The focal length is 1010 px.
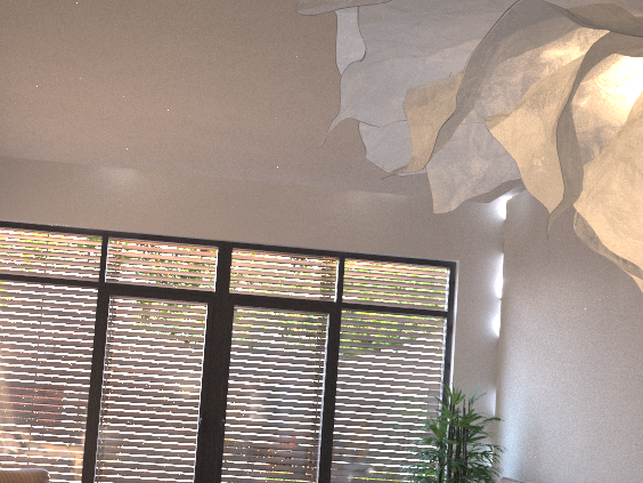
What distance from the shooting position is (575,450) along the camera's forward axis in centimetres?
786

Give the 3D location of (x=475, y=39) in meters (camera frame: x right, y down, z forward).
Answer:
(0.19, -0.25, 1.31)

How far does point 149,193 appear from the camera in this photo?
9547 mm

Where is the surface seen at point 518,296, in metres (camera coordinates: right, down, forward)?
(1.83, 0.52, 9.49)

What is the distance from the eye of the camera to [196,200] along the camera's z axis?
9614mm

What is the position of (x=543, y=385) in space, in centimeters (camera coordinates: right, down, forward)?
(189, 123, 865)

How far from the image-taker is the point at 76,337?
9397 millimetres

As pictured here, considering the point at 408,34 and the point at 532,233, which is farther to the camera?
the point at 532,233

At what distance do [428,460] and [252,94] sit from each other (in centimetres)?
451

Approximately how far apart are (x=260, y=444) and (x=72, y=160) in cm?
317

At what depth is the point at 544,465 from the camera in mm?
8424

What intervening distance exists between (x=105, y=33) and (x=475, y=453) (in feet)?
16.7

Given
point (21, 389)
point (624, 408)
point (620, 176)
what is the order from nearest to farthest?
point (620, 176) < point (624, 408) < point (21, 389)

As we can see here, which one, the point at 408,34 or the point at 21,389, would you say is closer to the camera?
the point at 408,34

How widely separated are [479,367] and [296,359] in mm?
1772

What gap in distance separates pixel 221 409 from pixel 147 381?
0.75m

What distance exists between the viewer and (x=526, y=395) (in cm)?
901

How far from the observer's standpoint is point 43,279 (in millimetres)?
9372

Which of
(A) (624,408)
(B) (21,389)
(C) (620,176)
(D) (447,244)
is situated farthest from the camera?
(D) (447,244)

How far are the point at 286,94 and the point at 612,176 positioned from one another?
18.8 ft

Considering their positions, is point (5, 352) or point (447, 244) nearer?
point (5, 352)

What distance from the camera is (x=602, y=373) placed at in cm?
755

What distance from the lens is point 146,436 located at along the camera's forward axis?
9.35 m
